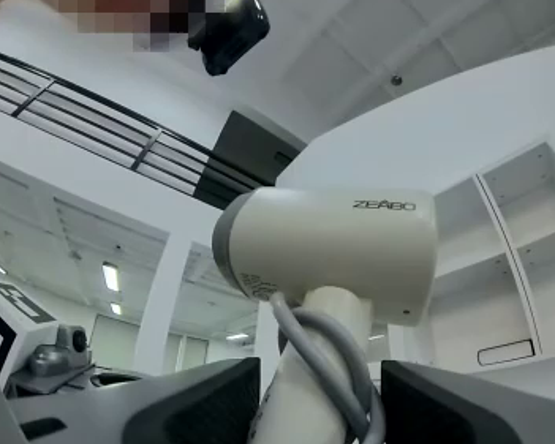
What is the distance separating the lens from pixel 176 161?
278.3 centimetres

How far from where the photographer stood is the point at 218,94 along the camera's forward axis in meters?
3.764

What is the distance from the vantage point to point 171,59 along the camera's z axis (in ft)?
10.999

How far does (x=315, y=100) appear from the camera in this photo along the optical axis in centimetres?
434.9

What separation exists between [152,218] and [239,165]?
5.532ft

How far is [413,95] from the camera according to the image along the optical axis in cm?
151.1

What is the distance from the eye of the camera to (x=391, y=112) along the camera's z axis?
166.1 cm

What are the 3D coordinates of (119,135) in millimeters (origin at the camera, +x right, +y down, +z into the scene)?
(-1792, -991, 2511)

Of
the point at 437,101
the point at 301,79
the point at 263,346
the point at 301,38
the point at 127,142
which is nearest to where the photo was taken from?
the point at 437,101

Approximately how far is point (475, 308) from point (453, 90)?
1.345m

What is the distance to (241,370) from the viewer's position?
8.0cm

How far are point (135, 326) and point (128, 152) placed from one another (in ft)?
17.161

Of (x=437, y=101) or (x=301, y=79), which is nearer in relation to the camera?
(x=437, y=101)

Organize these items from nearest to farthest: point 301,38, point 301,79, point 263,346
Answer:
point 263,346 < point 301,38 < point 301,79

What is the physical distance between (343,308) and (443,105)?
5.566 ft

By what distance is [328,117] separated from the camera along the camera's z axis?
4.575m

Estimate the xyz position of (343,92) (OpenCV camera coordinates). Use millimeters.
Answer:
(1146, -2445, 4120)

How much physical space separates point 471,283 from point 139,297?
5.104m

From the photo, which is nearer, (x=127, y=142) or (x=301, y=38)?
(x=127, y=142)

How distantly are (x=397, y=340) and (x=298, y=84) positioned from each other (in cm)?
455.8

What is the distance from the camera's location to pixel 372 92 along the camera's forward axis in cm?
400.1

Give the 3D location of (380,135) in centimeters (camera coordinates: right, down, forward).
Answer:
(75.1, -67.8, 166.7)

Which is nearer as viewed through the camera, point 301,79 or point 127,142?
point 127,142
